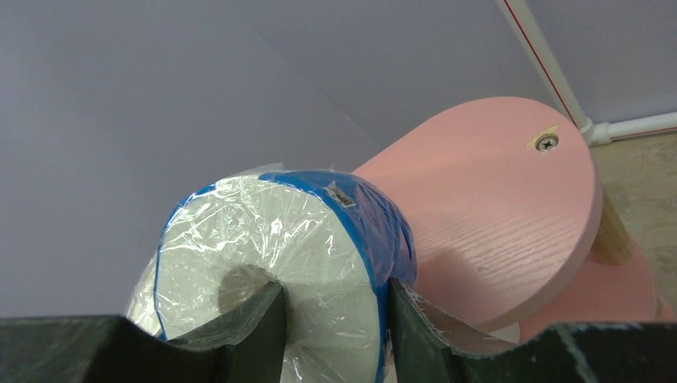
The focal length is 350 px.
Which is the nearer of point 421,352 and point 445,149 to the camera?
point 421,352

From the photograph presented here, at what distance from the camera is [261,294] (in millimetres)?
113

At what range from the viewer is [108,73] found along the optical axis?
48.8 cm

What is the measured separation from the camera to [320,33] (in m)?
0.58

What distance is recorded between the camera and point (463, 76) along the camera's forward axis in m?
0.56

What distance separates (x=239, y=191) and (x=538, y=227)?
15.8 centimetres

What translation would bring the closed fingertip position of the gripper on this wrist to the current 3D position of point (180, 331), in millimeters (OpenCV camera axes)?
(-68, 22, 1)

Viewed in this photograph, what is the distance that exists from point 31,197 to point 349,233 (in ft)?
1.63

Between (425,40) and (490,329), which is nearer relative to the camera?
(490,329)

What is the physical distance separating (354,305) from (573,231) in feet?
0.42

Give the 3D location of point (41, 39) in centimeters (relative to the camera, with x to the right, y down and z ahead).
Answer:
(-39.6, -20.4, 44.7)

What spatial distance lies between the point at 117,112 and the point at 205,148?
129mm

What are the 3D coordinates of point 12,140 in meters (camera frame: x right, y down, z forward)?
(-0.407, -0.069, 0.420)

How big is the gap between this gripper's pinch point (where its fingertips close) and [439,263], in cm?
9.9

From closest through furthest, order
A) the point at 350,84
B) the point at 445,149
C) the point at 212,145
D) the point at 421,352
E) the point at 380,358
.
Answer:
the point at 421,352 → the point at 380,358 → the point at 445,149 → the point at 212,145 → the point at 350,84

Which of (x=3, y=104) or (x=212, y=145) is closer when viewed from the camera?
(x=3, y=104)

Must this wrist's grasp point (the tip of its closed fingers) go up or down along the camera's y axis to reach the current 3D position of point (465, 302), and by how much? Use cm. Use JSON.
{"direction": "down", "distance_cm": 2.5}

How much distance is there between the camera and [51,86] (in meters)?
0.45

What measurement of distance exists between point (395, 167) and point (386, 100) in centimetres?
40.7

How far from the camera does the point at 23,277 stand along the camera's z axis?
41.4 centimetres

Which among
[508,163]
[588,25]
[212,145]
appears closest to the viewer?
[508,163]

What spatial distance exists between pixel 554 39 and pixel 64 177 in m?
0.66

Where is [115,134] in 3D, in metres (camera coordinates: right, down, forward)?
(-0.325, -0.087, 0.487)

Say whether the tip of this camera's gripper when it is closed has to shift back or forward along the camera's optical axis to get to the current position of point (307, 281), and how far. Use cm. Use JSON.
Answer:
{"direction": "back", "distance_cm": 2.4}

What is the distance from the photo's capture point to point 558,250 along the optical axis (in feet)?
0.58

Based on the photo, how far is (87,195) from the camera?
0.46 m

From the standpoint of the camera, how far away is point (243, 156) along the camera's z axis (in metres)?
0.61
